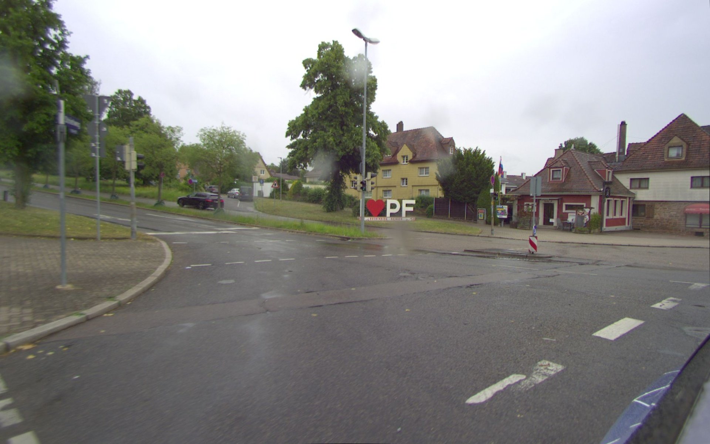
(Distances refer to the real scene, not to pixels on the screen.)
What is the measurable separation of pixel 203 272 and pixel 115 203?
88.3ft

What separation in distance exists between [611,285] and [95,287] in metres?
10.6

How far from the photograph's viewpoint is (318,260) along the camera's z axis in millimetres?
10308

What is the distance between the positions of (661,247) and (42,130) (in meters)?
31.8

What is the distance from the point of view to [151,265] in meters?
8.53

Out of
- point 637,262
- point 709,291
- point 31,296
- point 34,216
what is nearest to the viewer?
point 31,296

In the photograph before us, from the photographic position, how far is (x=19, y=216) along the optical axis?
14.1m

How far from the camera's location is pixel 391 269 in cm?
962

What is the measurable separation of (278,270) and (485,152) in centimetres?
2830

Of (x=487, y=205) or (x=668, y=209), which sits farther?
(x=668, y=209)

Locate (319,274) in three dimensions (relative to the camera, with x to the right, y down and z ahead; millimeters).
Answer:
(-707, 1261, 8475)

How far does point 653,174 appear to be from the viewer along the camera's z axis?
35654 mm

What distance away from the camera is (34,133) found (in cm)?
1692

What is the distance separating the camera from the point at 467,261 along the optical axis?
1180cm

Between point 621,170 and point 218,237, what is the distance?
40630 mm

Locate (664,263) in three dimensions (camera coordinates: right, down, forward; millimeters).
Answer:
(10920, 1523, 12751)

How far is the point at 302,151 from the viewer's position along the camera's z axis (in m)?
34.4

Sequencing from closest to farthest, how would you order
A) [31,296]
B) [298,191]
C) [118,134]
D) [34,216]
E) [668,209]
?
[31,296] < [34,216] < [118,134] < [668,209] < [298,191]

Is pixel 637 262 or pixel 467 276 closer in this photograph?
pixel 467 276

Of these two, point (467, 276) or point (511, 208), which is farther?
point (511, 208)

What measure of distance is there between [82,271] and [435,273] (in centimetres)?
778

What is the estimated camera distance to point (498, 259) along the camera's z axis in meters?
12.9

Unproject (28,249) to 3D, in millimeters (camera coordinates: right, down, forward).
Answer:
(-7878, 760, 8989)
